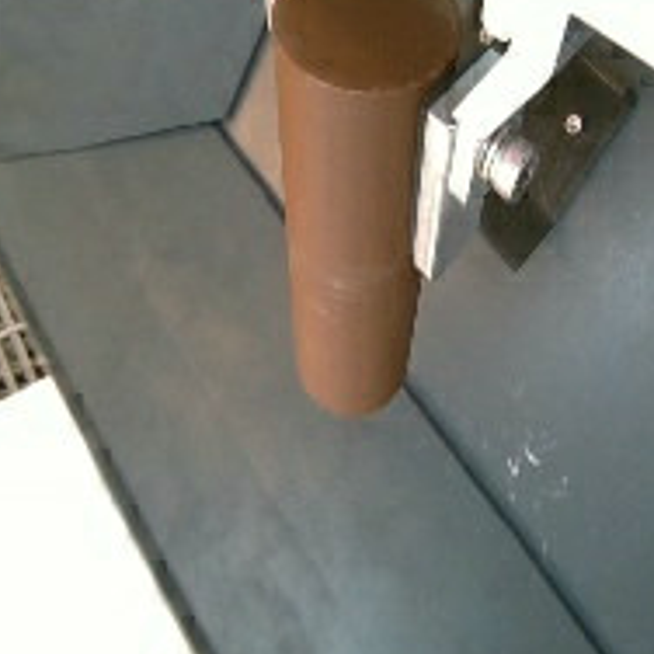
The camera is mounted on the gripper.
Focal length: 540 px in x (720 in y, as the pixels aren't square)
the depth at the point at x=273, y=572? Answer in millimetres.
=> 400 millimetres.
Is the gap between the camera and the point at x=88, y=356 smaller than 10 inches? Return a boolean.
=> False
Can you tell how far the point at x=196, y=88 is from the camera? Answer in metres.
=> 0.490 metres.
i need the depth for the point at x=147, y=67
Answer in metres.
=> 0.478 metres.
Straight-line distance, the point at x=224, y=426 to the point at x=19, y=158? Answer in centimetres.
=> 28.3 centimetres.
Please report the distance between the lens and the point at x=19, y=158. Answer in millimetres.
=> 509 millimetres.
